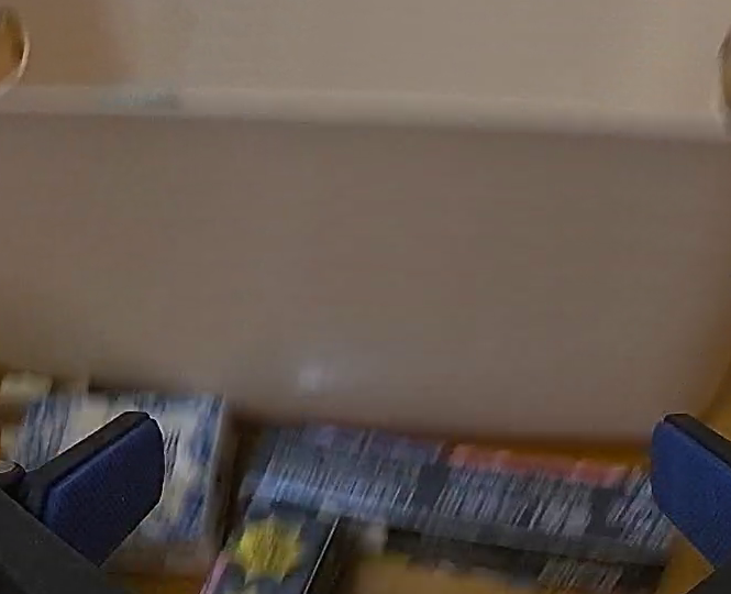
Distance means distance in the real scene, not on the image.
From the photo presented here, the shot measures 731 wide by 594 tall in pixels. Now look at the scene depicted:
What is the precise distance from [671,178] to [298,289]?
3.47 inches

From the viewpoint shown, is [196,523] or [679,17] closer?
[196,523]

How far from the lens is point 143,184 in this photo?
0.179 m

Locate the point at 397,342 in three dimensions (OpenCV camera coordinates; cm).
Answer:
(0.8, 1.1, 20.2)

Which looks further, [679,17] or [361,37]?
[361,37]

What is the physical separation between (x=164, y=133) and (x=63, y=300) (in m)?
0.074

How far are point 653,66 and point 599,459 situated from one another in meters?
0.173

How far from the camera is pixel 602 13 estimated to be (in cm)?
31.6

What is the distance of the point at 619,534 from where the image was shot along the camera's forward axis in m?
0.186

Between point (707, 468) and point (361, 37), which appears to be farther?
point (361, 37)

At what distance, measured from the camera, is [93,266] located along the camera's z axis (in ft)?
0.666

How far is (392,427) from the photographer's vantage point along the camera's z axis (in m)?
0.229

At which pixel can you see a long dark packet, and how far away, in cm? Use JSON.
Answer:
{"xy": [457, 502], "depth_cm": 19.8}

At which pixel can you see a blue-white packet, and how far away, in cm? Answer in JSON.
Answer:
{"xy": [183, 474], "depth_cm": 20.9}

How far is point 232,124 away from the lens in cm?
16.2

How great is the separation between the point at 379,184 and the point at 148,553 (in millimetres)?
116

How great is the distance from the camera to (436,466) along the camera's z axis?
0.678 ft

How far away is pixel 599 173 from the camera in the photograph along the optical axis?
15.7cm

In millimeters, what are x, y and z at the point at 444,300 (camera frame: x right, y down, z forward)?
(18, 1, 189)
